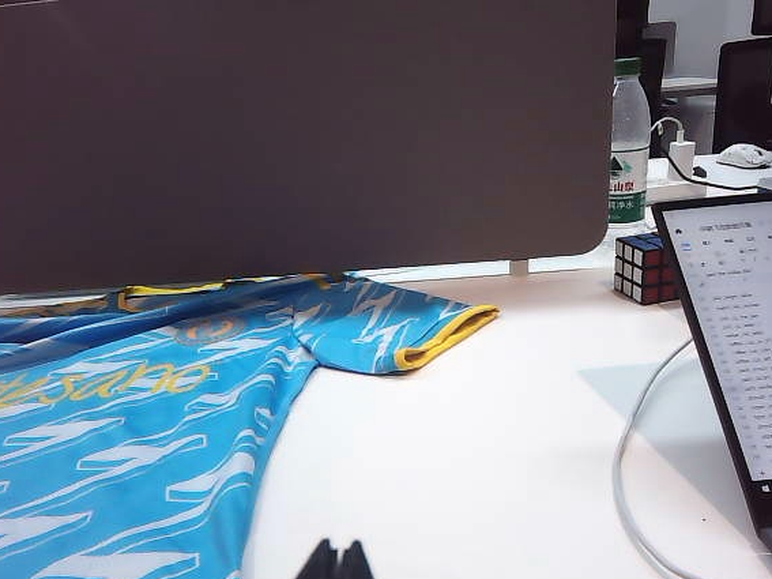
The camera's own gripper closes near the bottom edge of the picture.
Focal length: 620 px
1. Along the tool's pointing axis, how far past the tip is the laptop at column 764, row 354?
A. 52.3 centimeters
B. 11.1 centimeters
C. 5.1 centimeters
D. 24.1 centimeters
D.
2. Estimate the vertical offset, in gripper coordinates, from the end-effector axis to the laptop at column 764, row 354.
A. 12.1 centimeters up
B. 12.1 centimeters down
B.
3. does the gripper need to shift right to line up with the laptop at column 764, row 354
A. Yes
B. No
A.
